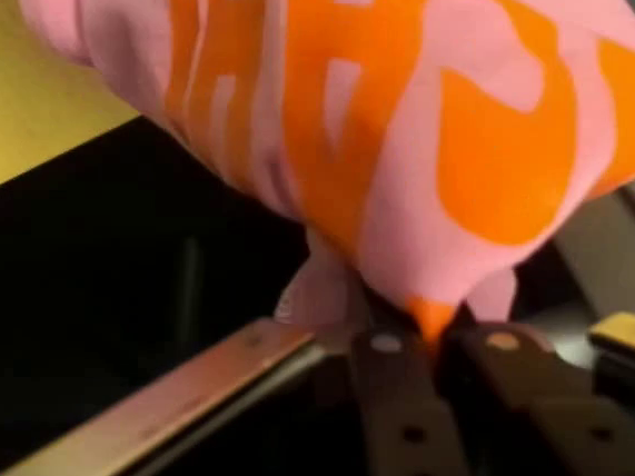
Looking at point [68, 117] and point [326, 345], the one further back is point [68, 117].
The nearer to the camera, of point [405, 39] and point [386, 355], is point [386, 355].
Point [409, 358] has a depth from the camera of 11.8 centimetres.
